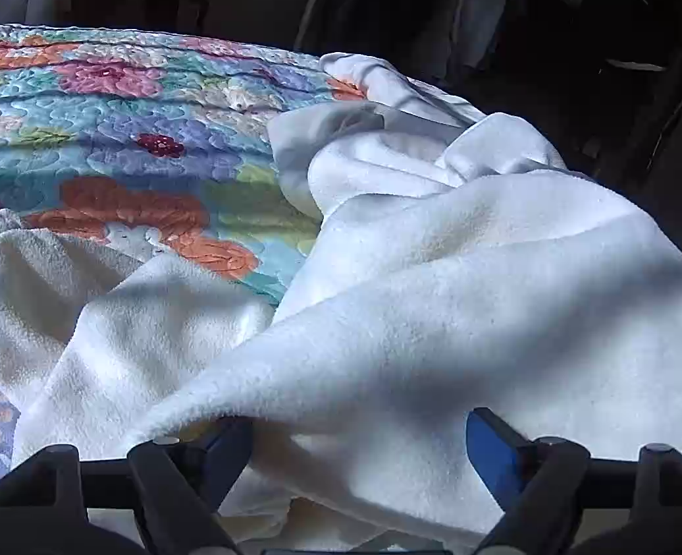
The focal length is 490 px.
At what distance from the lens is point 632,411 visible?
0.134 metres

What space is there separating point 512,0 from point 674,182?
2.223 metres

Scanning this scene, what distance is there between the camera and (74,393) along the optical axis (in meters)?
0.170

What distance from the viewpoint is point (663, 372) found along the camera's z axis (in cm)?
13.7

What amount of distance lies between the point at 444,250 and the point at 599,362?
0.212 feet

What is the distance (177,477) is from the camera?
0.081m

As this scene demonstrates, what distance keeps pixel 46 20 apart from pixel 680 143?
345.4 cm

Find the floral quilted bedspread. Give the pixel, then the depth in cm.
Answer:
(18, 158), 35.4 cm

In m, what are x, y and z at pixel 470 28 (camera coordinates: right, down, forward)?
(0.368, -0.724, 1.255)

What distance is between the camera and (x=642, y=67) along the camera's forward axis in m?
1.219

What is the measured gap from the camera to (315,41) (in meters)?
1.188

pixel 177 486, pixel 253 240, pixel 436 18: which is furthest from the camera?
pixel 436 18

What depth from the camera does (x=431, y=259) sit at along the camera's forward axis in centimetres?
16.4

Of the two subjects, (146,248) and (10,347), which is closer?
(10,347)

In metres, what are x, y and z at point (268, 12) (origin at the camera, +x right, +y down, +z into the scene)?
(-0.193, -0.696, 1.143)

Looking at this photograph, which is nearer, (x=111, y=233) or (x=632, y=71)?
(x=111, y=233)

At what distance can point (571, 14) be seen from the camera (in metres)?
1.233

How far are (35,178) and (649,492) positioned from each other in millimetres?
427
